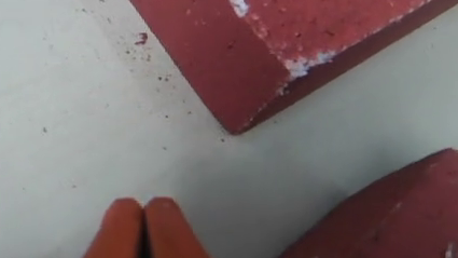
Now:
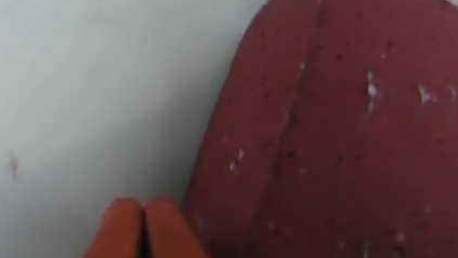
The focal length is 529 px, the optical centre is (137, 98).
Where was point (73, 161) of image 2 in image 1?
out of view
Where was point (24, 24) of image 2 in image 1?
out of view
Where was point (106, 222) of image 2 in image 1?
on the gripper
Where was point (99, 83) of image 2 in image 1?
out of view
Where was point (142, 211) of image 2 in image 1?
on the gripper
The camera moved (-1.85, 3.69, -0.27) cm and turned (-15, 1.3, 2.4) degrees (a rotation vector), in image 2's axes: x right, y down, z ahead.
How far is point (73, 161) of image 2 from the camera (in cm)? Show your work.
Match in image 1: out of view, so can't triangulate
Depth by eye: about 15.1 cm
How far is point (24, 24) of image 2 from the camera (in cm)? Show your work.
Match in image 1: out of view, so can't triangulate
Depth by eye: about 15.6 cm
